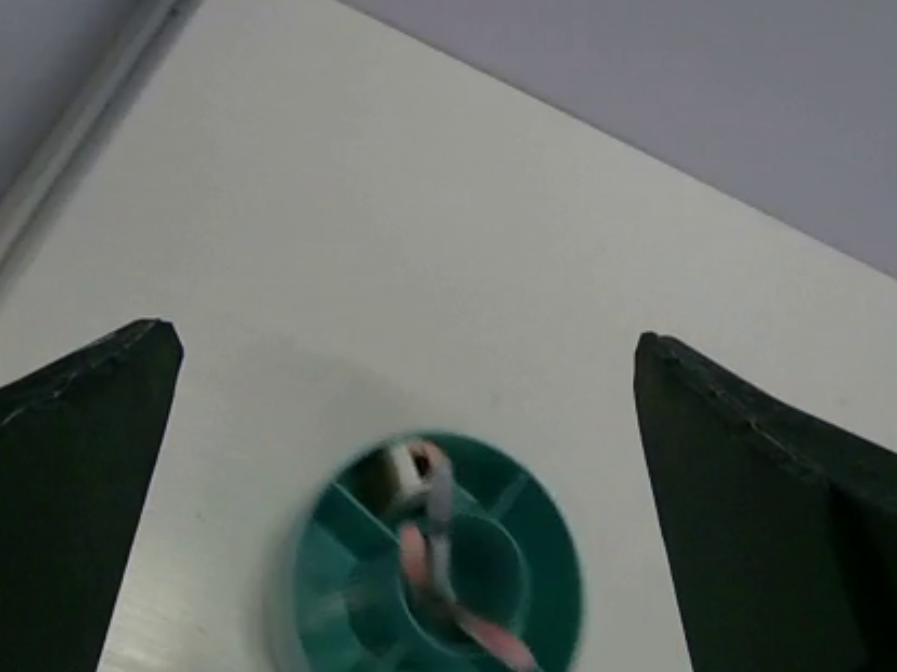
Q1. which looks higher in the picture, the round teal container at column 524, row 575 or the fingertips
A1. the fingertips

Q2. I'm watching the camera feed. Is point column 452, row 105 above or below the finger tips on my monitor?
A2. above

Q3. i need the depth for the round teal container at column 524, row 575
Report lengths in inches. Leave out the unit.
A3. 15.3

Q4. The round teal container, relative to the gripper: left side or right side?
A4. right

